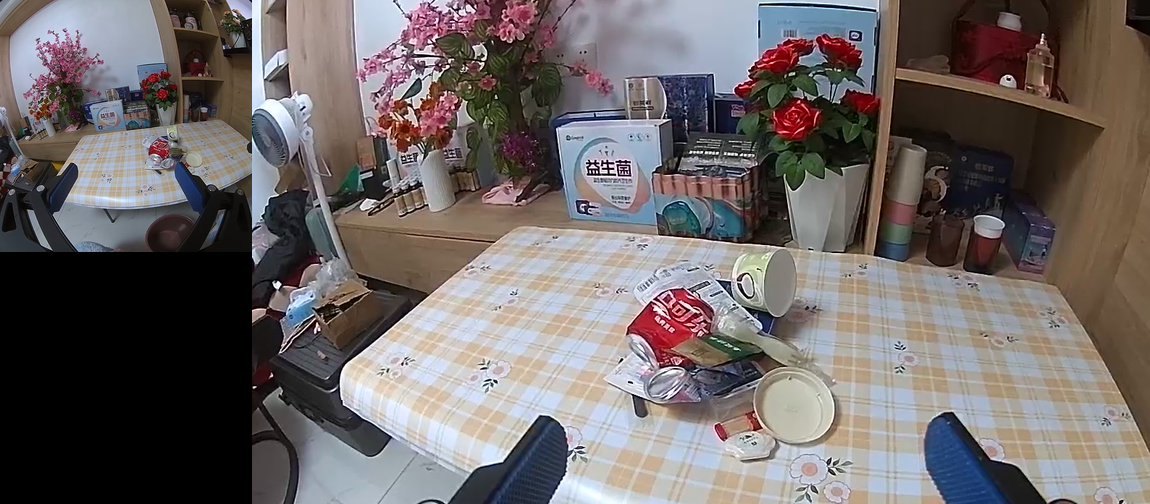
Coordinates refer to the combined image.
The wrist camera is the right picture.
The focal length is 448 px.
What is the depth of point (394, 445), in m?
0.928
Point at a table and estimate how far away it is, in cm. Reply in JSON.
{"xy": [892, 498], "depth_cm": 39.7}
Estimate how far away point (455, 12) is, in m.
0.807
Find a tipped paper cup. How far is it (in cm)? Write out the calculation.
Pixel: (765, 280)
Edges: (761, 312), (766, 247)
Span in the image = √((766 − 761)² + (312 − 247)²) = 65 px
Physical span ≈ 8.0 cm
Depth = focal length × physical span / span in the image = 448 × 8.0 / 65 = 55.1 cm
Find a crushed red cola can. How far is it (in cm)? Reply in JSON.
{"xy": [672, 320], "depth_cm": 54.0}
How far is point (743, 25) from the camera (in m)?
0.970
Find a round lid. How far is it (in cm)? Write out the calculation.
Pixel: (794, 402)
Edges: (753, 406), (836, 406)
Span in the image = 836 − 753 = 83 px
Physical span ≈ 9.3 cm
Depth = focal length × physical span / span in the image = 448 × 9.3 / 83 = 50.2 cm
